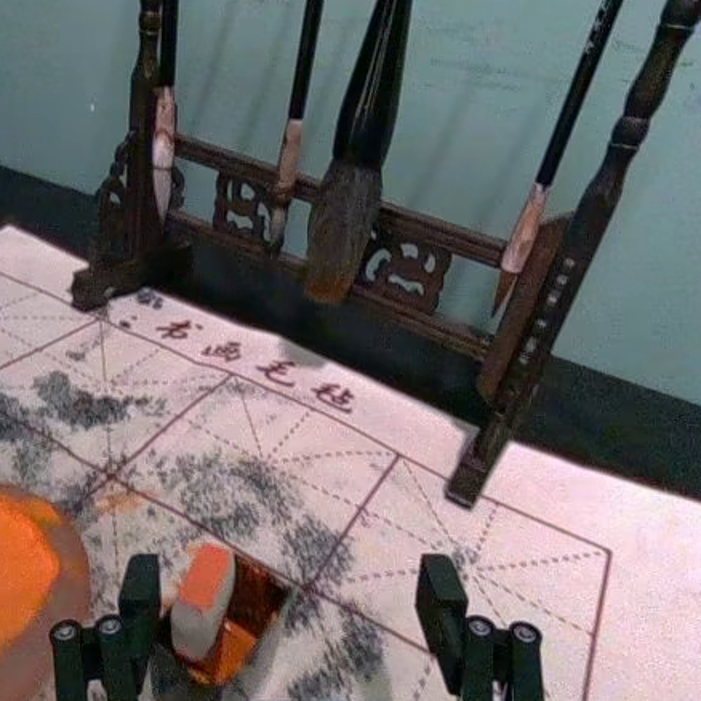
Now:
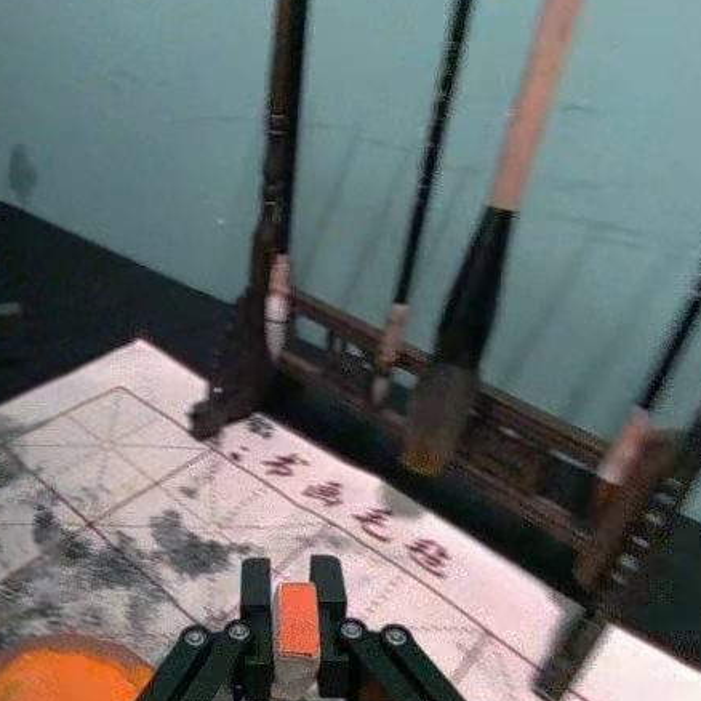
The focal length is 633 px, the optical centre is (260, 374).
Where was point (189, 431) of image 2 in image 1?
[72, 304]
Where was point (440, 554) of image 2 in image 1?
[346, 394]
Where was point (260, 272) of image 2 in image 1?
[142, 119]
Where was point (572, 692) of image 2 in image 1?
[485, 497]
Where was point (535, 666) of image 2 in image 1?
[446, 479]
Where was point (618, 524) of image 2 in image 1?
[519, 313]
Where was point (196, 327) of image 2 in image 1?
[71, 218]
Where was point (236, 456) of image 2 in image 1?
[126, 324]
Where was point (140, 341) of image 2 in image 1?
[9, 227]
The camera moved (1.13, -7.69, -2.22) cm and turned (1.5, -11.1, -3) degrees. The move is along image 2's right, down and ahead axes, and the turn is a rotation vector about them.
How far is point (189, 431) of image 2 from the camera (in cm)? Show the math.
In image 1: (72, 304)
Lens distortion: small
With the camera's turn undone = (72, 304) rotated by (-1.5, 11.1, 3) degrees = (203, 317)
Parallax in y = 317 - 431 = -114 px
Pixels from centre = 317 - 374 = -57 px
Depth = (focal length * move down - pixels from centre * move ahead) / parallax = (633 * (-7.69) - (-57) * (-2.22)) / (-114) = (-4867.77 - 126.54) / (-114) = -4994.31 / (-114) = 43.8 cm
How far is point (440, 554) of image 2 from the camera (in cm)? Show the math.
In image 1: (346, 394)
Lens distortion: small
With the camera's turn undone = (346, 394) rotated by (-1.5, 11.1, 3) degrees = (474, 420)
Parallax in y = 420 - 554 = -134 px
Pixels from centre = 420 - 374 = 46 px
Depth = (focal length * move down - pixels from centre * move ahead) / parallax = (633 * (-7.69) - 46 * (-2.22)) / (-134) = (-4867.77 - (-102.12)) / (-134) = -4765.65 / (-134) = 35.6 cm
